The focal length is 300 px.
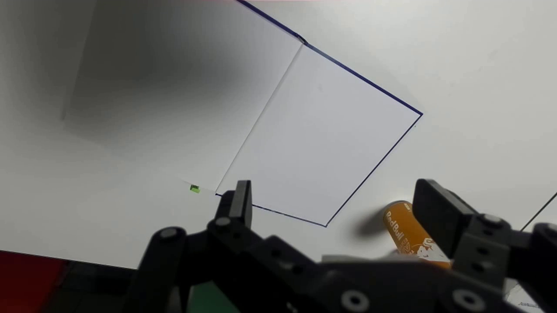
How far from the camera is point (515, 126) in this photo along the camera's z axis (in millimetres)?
428

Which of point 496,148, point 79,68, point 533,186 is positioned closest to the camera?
point 79,68

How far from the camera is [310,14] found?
341 millimetres

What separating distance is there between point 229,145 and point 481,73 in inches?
13.56

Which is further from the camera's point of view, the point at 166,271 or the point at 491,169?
the point at 491,169

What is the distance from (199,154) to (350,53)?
0.239 metres

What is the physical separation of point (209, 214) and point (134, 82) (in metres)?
0.225

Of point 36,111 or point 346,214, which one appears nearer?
point 36,111

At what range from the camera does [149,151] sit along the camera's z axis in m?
0.410

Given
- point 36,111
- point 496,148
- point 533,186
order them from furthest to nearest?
point 533,186 > point 496,148 > point 36,111

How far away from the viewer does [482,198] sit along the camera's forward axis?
1.623 ft

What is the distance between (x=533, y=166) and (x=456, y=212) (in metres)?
0.472

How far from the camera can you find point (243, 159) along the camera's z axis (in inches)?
16.90

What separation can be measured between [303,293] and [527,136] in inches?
20.41

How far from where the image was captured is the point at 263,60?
35.9 cm

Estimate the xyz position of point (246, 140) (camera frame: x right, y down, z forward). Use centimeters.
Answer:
(-3.9, -2.2, 41.4)

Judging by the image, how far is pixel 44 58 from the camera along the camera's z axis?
0.347 meters

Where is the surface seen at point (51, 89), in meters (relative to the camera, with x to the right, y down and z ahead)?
(-0.272, -0.082, 0.364)

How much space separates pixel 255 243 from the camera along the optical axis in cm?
10.2

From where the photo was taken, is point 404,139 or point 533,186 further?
point 533,186

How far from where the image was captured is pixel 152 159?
1.371 ft

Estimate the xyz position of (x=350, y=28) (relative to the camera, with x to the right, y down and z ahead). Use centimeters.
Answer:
(9.0, -15.0, 35.0)

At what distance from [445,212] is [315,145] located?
293mm
